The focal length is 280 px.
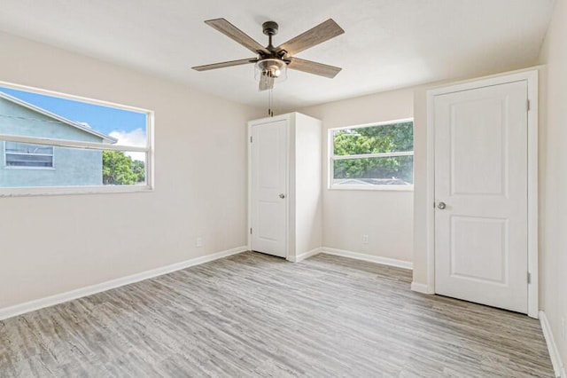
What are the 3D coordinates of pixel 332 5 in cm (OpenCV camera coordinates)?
(36, -136, 205)

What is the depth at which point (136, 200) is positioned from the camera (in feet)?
10.9

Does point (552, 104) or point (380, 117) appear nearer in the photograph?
point (552, 104)

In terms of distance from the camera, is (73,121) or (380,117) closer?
(73,121)

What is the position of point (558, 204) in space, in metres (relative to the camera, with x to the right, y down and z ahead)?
(1.82, 0.10, 1.83)

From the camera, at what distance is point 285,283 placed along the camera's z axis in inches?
129

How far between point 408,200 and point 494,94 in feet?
5.39

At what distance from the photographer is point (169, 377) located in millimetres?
1715

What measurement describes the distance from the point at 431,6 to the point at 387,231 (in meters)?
2.80

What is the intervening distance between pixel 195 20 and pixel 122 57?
45.8 inches

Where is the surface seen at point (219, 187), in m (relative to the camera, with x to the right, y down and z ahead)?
(-1.00, -0.02, 4.30)

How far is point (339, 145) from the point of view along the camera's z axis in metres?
4.57

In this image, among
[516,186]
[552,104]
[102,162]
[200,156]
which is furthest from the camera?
[200,156]

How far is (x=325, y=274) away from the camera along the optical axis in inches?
141

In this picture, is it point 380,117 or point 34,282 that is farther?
point 380,117

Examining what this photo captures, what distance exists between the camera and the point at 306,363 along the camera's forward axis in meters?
1.85

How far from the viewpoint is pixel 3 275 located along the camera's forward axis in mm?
2434

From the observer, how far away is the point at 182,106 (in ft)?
12.4

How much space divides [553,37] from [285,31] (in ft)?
6.75

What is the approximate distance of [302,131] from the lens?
4254mm

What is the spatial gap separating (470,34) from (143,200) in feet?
12.5

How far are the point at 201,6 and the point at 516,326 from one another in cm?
356

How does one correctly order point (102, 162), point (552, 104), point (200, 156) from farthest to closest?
point (200, 156), point (102, 162), point (552, 104)
